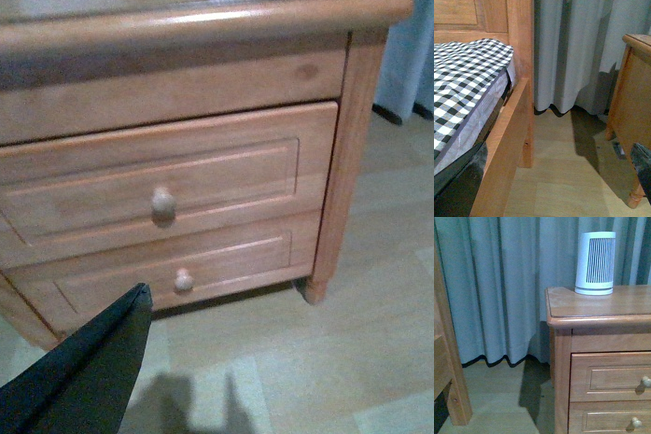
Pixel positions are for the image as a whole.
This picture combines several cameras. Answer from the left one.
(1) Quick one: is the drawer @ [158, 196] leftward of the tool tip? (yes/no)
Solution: Yes
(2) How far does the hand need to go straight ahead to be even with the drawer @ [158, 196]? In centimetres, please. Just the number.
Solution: 25.9
